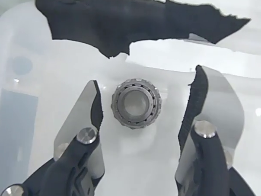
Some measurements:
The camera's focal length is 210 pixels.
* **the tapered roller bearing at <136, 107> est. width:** 4 centimetres
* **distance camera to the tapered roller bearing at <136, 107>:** 15 centimetres
